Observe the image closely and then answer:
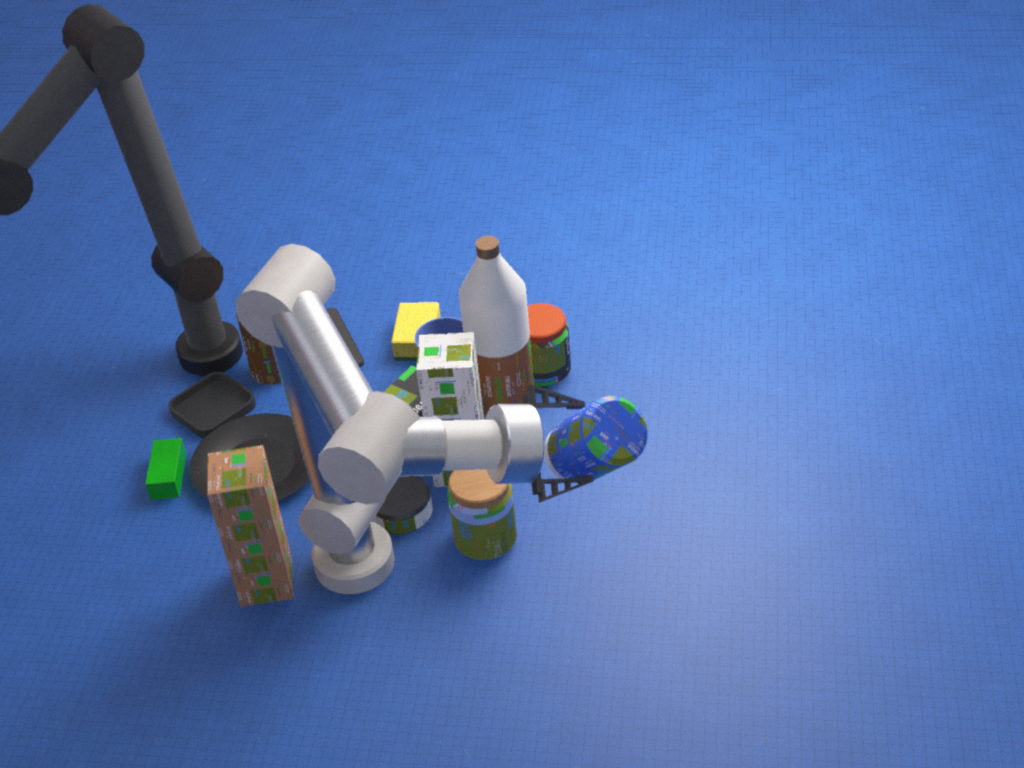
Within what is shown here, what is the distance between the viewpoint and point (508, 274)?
6.425 ft

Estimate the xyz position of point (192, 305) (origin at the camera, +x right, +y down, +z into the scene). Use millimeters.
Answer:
(-460, -113, 2192)

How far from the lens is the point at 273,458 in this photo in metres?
2.115

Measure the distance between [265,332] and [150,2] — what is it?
173.3 cm

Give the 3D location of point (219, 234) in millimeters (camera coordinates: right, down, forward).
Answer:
(-486, -248, 2526)

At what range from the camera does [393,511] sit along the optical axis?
1.981 metres

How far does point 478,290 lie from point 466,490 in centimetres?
26.0

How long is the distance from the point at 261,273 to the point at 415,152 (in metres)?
1.062

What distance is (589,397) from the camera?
2.167m

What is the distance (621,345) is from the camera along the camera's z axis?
2245mm

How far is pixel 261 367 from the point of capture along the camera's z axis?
2.209m

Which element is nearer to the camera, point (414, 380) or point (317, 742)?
point (317, 742)

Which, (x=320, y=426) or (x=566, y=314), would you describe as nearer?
(x=320, y=426)

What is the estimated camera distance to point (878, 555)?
191.2 cm

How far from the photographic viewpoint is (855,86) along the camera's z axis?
2.720 meters

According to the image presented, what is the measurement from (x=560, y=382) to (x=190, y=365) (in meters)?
0.548

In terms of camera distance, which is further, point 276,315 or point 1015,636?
point 1015,636

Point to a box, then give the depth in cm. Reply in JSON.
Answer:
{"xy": [250, 525], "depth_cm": 183.1}

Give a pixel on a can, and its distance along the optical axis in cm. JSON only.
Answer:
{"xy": [405, 506], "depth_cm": 198.6}
